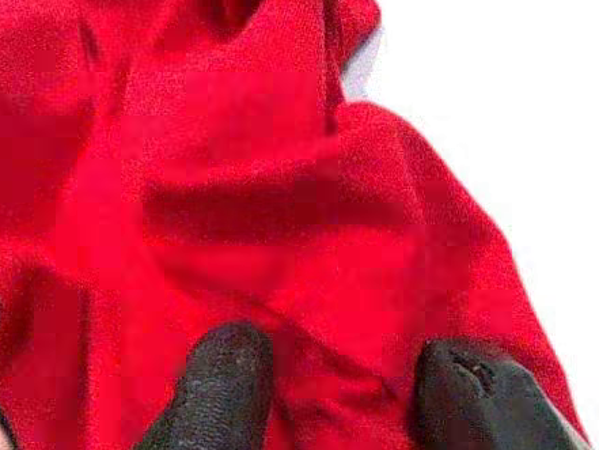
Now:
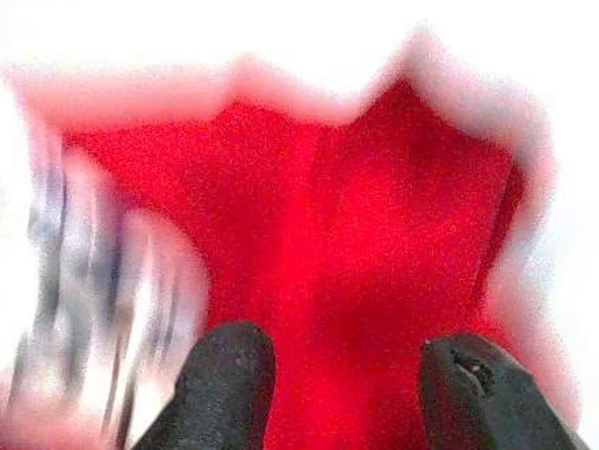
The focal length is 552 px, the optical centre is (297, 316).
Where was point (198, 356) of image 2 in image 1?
on the gripper
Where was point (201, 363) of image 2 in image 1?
on the gripper
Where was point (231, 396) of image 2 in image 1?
on the gripper
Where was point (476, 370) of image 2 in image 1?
on the gripper
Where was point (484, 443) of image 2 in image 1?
on the gripper
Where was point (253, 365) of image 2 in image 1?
on the gripper
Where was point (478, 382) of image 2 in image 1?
on the gripper
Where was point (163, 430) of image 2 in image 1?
on the gripper
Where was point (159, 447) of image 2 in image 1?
on the gripper
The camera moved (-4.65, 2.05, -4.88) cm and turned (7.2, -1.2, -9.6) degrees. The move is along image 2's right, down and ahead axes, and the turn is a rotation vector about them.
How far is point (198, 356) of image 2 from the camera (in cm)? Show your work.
Match in image 1: it moves with the camera, so can't triangulate
Depth ≈ 8.1 cm
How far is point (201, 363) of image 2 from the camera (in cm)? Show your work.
Match in image 1: it moves with the camera, so can't triangulate
Depth ≈ 7.8 cm
